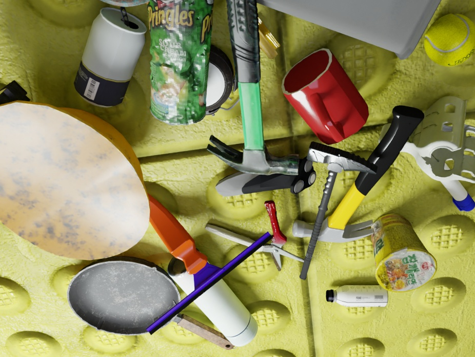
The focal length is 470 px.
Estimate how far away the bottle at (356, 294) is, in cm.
90.9
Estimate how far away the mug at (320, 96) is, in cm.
62.5
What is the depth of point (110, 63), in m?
0.57
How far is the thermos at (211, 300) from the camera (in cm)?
87.4
